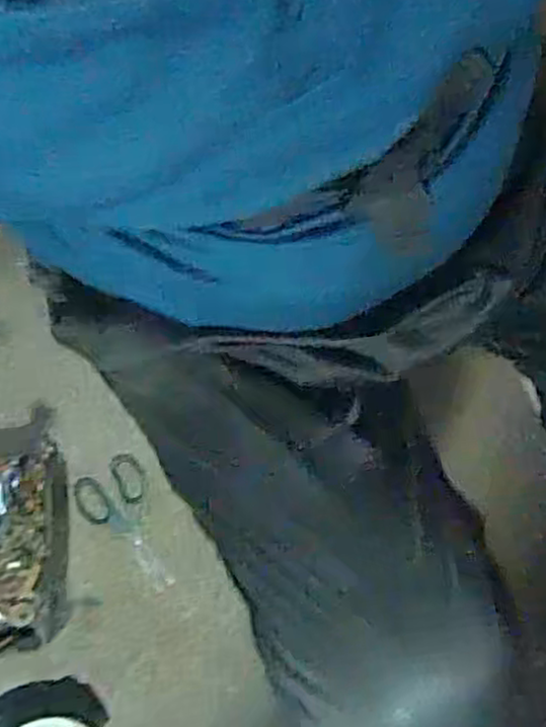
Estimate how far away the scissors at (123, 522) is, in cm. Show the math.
Opposite edges: (90, 475), (160, 592)
Physical size parallel to the image plane ≈ 16.6 cm
Apparent size = √((160 - 90)² + (592 - 475)²) = 136 px
Focal length ≈ 720 px
Depth = focal length · physical size / apparent size = 720 · 16.6 / 136 = 87.9 cm
